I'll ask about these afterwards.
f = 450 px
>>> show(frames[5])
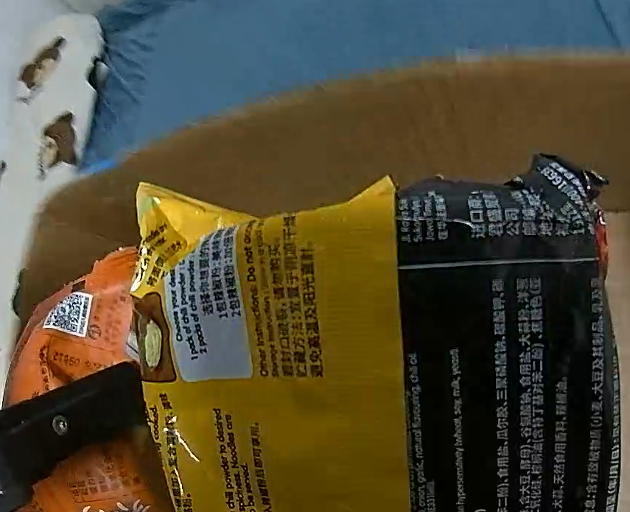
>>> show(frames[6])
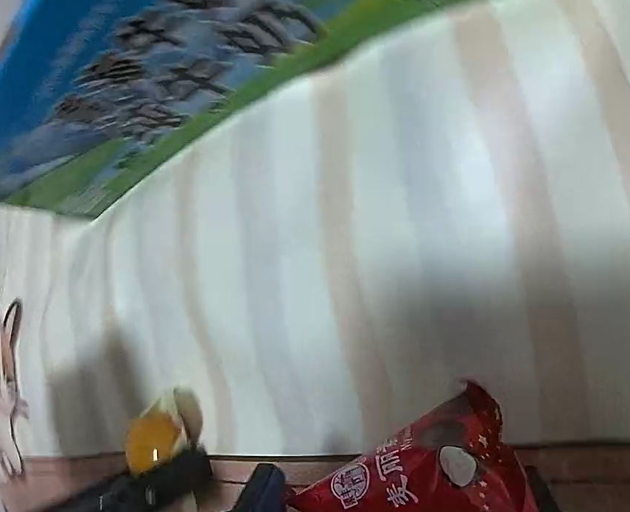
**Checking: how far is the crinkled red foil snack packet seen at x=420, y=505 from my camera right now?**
0.077 m

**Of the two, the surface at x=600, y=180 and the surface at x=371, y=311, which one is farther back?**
the surface at x=371, y=311

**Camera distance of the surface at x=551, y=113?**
0.119 m

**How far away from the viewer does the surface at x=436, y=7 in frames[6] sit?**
0.152 m

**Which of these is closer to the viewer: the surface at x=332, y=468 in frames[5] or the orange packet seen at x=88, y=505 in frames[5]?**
the surface at x=332, y=468 in frames[5]

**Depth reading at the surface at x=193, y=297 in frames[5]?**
0.080 m

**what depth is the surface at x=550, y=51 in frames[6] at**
0.121 m

